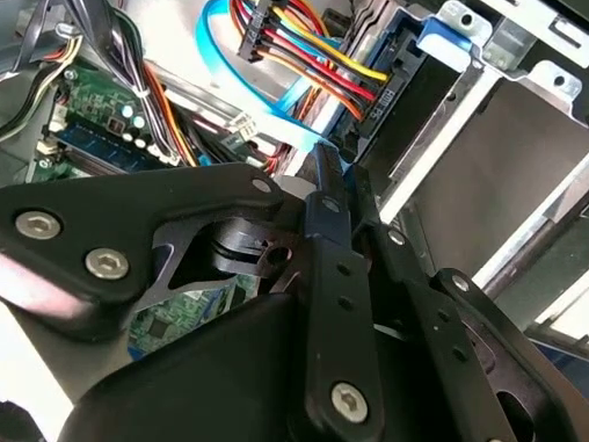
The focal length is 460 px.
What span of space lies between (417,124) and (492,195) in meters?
0.090

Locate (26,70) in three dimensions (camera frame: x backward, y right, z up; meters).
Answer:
(-0.312, -0.184, 0.103)

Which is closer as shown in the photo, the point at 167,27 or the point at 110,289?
the point at 110,289

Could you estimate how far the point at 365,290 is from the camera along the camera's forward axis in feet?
0.295

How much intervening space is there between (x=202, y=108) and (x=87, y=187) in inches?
9.73

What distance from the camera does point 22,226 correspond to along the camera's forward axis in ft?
0.229

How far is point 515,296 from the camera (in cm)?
16.4

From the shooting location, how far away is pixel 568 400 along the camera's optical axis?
92mm

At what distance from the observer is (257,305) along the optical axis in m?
0.085

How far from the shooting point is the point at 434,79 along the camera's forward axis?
15.1 cm

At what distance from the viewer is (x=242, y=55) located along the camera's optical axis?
157 millimetres

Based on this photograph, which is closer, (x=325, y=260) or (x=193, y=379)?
(x=193, y=379)

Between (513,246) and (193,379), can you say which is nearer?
(193,379)

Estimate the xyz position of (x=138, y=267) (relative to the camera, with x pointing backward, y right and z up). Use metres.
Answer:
(-0.074, -0.025, -0.007)

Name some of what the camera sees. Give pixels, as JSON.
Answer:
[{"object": "cables", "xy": [293, 50]}]

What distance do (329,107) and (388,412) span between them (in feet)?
0.375

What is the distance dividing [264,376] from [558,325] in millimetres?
396

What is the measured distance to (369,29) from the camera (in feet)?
0.567
